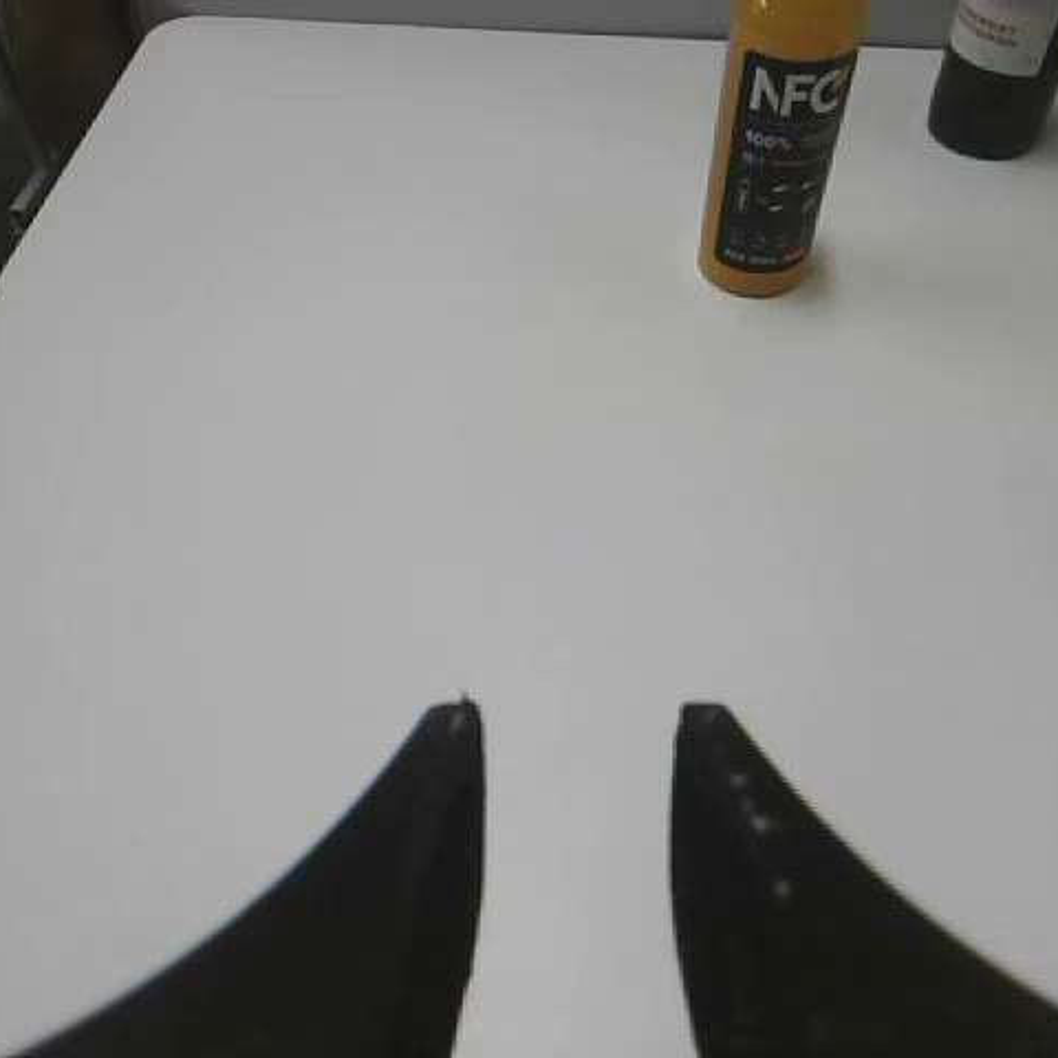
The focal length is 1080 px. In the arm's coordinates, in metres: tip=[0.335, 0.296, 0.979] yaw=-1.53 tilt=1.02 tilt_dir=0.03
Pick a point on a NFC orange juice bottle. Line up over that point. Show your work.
NFC orange juice bottle: at (790, 60)
Spot straight below the gripper: below the image
Offset right in the image: about 0.086 m
Offset up in the image: about 0.348 m
Image right, in the arm's axes = (cos(yaw), sin(yaw)) = (cos(-1.53), sin(-1.53)) = (0.041, -0.999)
Image up, in the arm's axes = (-sin(yaw), cos(yaw)) = (0.999, 0.041)
Move = offset right * image right + offset up * image up = 0.086 * (0.041, -0.999) + 0.348 * (0.999, 0.041) = (0.351, -0.072) m
Target = tip + move = (0.335, 0.296) + (0.351, -0.072) = (0.686, 0.224) m
Distance to move = sqrt(0.351^2 + (-0.072)^2) = 0.358 m
Lined up to begin with (within 0.02 m)? 0.358 >= 0.02, so no
